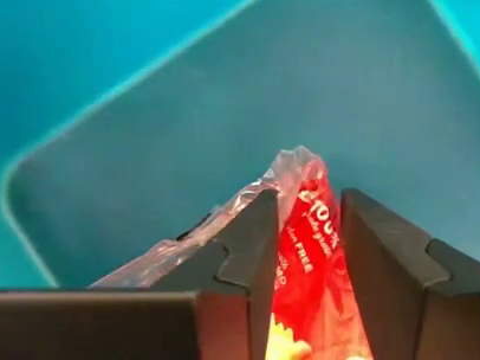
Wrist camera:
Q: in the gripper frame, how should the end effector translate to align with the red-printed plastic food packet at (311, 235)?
0.1 inches left, 0.3 inches down.
